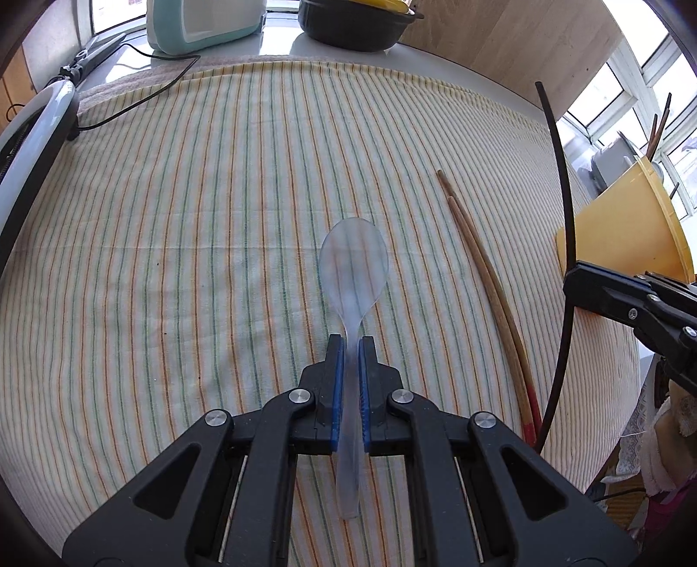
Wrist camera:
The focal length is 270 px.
Prompt: Say the depth of the spot at pixel (251, 70). Use a full sentence.
Response: Seen from the camera, the spot at pixel (251, 70) lies at a depth of 187 mm.

Prompt: need distance the spot at pixel (189, 275) to the spot at pixel (194, 356)
Use a full sentence.
Response: A straight line from the spot at pixel (189, 275) to the spot at pixel (194, 356) would be 40 mm long.

Prompt: Give me the depth of the spot at pixel (301, 356). Use a full sentence.
Response: The spot at pixel (301, 356) is at a depth of 120 mm.

Prompt: What's the depth to the spot at pixel (537, 192)? Use a full sentence.
Response: The camera sees the spot at pixel (537, 192) at a depth of 243 mm.

Prompt: Given the spot at pixel (413, 65) and the spot at pixel (189, 275), return the one farther from the camera. Use a full sentence.
Response: As for the spot at pixel (413, 65) and the spot at pixel (189, 275), the farther away is the spot at pixel (413, 65).

Prompt: the camera and the spot at pixel (309, 148) less than 90 mm apart?
Response: no

